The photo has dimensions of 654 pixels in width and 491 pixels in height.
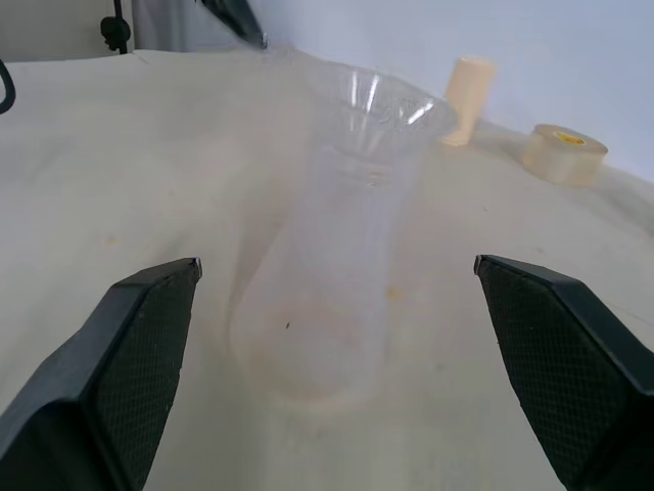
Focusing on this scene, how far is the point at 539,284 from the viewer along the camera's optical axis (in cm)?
7.6

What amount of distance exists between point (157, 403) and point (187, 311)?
0.02 m

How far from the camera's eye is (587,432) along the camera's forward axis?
6.3 centimetres

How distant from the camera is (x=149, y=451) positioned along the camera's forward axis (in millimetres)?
70

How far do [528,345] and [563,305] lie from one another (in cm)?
1.3

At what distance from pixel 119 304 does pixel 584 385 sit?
78mm

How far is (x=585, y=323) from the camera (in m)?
0.07

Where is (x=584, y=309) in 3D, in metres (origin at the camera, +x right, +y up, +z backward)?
(0.045, -0.011, -0.068)

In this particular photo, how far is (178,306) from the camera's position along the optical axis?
0.281 ft

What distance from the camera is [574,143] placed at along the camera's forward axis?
0.55 m

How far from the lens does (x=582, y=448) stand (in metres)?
0.06

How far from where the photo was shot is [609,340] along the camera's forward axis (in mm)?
63

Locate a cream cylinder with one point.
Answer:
(469, 97)

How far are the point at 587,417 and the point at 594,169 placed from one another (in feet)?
1.94

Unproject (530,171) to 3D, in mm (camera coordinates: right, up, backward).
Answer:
(285, 97, -542)
